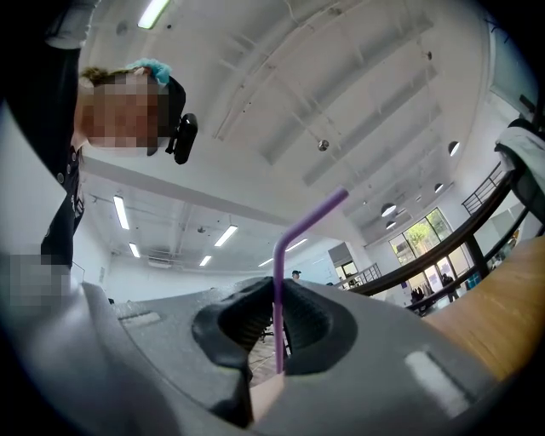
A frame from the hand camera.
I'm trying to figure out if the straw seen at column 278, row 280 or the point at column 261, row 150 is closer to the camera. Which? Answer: The straw seen at column 278, row 280
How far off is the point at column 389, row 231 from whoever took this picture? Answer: 5.23 meters
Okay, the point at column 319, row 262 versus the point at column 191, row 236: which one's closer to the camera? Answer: The point at column 191, row 236
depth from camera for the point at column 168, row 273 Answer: 4.45 meters
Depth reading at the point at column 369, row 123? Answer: 2.55 meters
